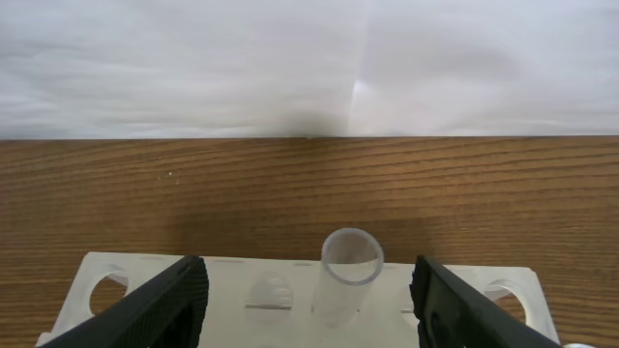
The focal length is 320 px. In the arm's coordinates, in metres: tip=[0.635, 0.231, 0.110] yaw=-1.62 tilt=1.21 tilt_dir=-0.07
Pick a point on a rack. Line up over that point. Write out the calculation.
Rack: at (250, 289)
Where the gripper would land: (313, 293)
Offset right in the picture ≈ -0.024 m
Offset up in the picture ≈ 0.001 m
Picture right, in the arm's axes = (cos(yaw), sin(yaw)) = (cos(-1.62), sin(-1.62)) = (-0.049, -0.999)
Picture up, in the arm's axes = (-sin(yaw), cos(yaw)) = (0.999, -0.049)
Move = offset right · picture right + offset up · picture up = -0.024 · (-0.049, -0.999) + 0.001 · (0.999, -0.049) = (0.002, 0.024) m
Target = tip + move = (0.635, 0.231) + (0.002, 0.024) = (0.637, 0.255) m
Length of the move = √(0.002² + 0.024²) = 0.024 m
Already lined up (within 0.02 m)? 0.024 ≥ 0.02, so no
